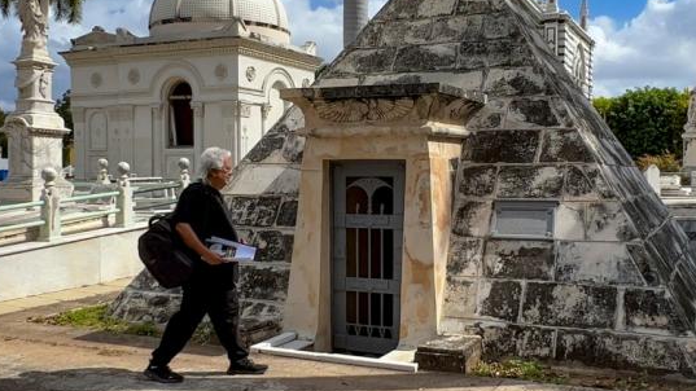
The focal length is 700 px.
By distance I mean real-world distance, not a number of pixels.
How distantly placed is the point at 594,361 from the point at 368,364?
1.70 metres

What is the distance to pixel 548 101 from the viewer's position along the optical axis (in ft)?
20.6

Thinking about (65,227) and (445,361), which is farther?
(65,227)

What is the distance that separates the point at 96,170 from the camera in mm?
30545

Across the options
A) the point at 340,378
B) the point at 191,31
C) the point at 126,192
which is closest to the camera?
the point at 340,378

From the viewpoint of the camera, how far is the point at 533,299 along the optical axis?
18.3ft

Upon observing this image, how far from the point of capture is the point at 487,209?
612cm

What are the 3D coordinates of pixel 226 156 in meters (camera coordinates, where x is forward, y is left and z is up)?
(5.17, 0.88, 0.29)

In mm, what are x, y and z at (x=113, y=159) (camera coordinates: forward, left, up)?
(30159, 9751, 1509)

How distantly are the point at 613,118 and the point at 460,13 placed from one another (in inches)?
1838

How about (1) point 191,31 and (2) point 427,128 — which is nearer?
(2) point 427,128

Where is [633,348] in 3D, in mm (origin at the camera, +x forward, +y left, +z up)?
(5105, -2103, -1133)

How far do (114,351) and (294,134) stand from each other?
8.31 feet

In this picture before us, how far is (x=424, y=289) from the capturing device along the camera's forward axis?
5758 millimetres

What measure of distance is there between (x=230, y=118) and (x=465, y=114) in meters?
22.1

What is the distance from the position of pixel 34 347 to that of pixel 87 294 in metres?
3.37

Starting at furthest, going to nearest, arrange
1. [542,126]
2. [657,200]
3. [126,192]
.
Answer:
[126,192], [657,200], [542,126]

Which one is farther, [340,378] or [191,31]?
[191,31]

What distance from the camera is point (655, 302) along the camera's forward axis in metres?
5.16

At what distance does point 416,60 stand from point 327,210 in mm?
1968

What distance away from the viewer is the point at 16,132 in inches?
696

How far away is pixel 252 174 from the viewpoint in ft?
24.2

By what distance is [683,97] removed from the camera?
49.0m
